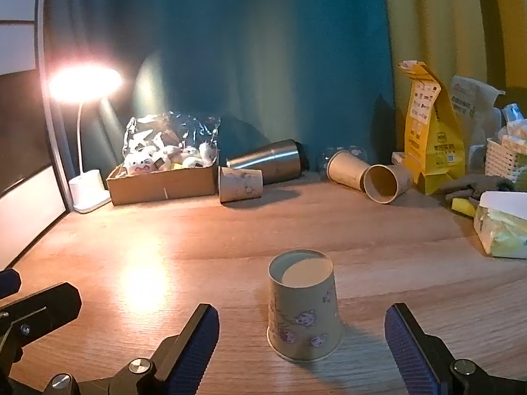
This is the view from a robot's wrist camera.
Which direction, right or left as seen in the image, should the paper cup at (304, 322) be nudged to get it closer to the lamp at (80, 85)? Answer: Left
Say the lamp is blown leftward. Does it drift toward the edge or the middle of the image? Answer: The edge
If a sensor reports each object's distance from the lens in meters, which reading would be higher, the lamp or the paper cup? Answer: The lamp
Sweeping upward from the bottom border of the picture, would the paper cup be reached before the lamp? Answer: Yes
